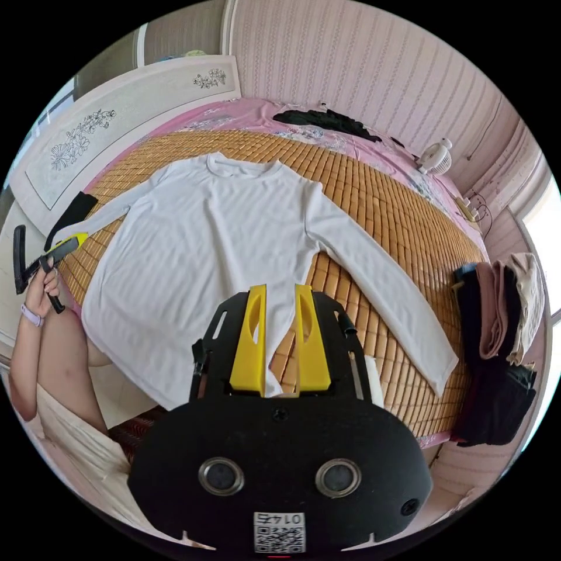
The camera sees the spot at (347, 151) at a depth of 23.7 in.
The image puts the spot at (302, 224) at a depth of 14.4 in.
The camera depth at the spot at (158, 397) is 8.0 in.
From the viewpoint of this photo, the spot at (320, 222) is 14.7 in away.
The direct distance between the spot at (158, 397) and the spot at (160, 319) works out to 5.7 in.
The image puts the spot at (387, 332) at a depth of 12.0 in.
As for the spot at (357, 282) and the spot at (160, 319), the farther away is the spot at (357, 282).
